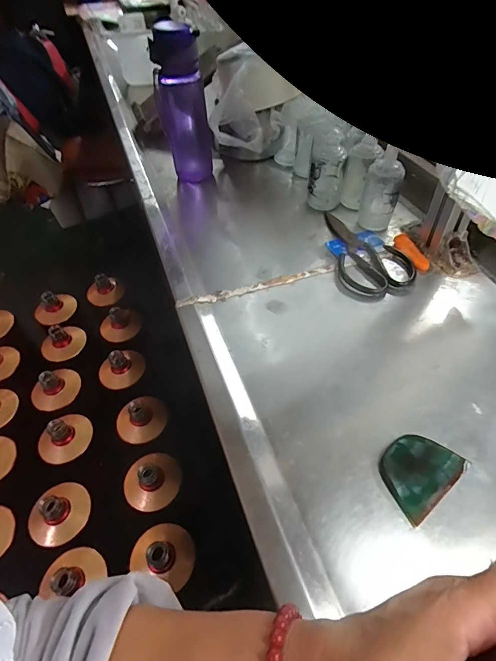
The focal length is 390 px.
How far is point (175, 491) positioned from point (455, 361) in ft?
1.303

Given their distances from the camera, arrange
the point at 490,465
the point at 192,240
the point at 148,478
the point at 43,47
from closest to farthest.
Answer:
the point at 490,465 → the point at 148,478 → the point at 192,240 → the point at 43,47

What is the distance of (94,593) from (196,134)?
649 mm

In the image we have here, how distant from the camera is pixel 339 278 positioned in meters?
0.541

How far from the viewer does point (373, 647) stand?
16.9cm

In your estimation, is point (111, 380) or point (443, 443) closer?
point (443, 443)

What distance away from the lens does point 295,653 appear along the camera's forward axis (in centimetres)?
18.8

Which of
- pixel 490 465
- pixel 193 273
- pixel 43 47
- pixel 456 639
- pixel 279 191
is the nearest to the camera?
pixel 456 639

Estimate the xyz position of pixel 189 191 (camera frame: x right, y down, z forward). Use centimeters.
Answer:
(-11.0, -26.0, 72.3)

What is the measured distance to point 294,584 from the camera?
296mm

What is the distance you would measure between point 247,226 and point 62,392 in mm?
421

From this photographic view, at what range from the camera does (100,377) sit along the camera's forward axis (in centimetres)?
66.0

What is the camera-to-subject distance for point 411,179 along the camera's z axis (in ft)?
2.320

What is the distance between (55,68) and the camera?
4.440 feet

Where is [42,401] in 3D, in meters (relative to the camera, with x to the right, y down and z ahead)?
(-0.339, 0.118, 0.640)

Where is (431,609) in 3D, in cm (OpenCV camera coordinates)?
(8.0, 12.3, 17.0)

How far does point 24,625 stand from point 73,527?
0.292 metres

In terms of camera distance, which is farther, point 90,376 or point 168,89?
point 90,376

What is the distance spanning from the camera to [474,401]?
412 mm

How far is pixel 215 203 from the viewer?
2.331ft

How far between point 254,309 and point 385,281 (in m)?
0.188

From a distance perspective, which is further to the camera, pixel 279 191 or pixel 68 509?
pixel 279 191

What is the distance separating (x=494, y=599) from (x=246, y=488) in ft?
0.679
